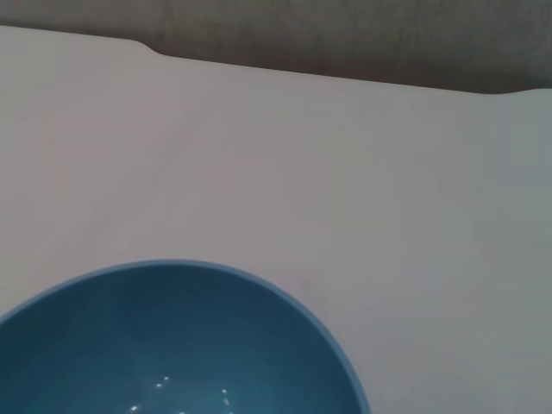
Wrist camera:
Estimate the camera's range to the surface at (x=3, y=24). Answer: About 629 mm
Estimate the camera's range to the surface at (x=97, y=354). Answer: About 236 mm
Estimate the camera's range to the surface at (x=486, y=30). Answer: About 426 mm
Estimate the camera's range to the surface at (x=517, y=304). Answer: About 283 mm
